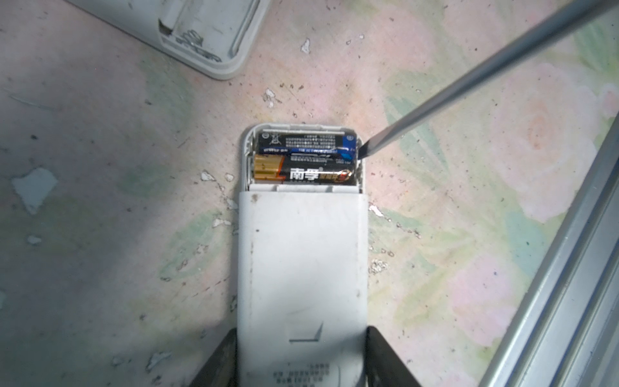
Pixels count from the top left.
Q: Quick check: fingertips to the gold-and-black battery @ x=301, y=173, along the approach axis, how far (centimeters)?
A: 3 centimeters
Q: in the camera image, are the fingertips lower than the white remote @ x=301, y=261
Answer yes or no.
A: Yes
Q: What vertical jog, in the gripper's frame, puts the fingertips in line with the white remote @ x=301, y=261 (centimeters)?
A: Up by 3 centimeters
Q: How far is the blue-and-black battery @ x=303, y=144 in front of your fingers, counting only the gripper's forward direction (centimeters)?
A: 3 centimeters
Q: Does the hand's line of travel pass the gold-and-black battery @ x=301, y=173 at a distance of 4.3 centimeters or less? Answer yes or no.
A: No
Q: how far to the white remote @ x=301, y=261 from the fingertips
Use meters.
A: 0.03 meters
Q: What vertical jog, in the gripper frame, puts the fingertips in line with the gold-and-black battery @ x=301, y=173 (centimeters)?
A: Up by 6 centimeters
